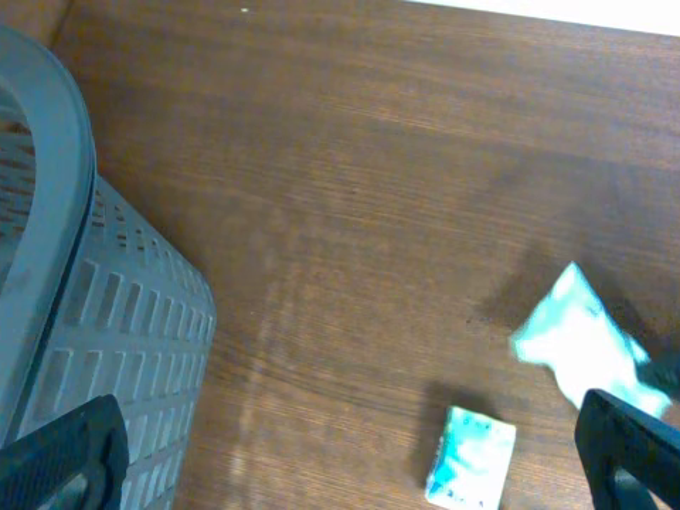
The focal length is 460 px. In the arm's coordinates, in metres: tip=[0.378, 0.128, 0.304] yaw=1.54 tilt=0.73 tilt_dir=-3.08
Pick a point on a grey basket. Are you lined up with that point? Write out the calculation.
Grey basket: pixel (58, 305)
Spot straight below the gripper: (383, 393)
Gap right in the picture ≈ -0.103 m
Gap up in the picture ≈ 0.032 m
Picture right, in the arm's axes = (cos(yaw), sin(yaw)) = (cos(1.54), sin(1.54)) = (0.031, 1.000)
Picture up, in the arm's axes = (-sin(yaw), cos(yaw)) = (-1.000, 0.031)
Move = gap right × picture right + gap up × picture up = -0.103 × (0.031, 1.000) + 0.032 × (-1.000, 0.031) = (-0.035, -0.102) m
New position = tip + move = (0.378, 0.128) + (-0.035, -0.102) = (0.343, 0.026) m
Distance to move = √((-0.035)² + (-0.102)²) = 0.108 m
Lined up (within 0.02 m)? 0.108 ≥ 0.02, so no
